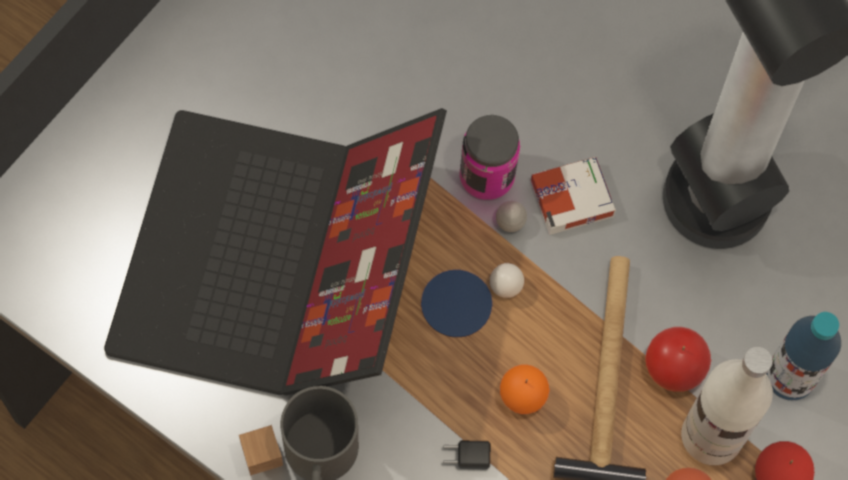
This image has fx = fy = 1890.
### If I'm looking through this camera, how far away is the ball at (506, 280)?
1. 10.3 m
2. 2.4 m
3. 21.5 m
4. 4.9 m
2

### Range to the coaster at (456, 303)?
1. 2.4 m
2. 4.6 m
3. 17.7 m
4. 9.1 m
1

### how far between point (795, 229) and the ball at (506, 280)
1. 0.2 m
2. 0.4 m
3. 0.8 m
2

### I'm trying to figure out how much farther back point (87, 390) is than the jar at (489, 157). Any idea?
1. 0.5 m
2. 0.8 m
2

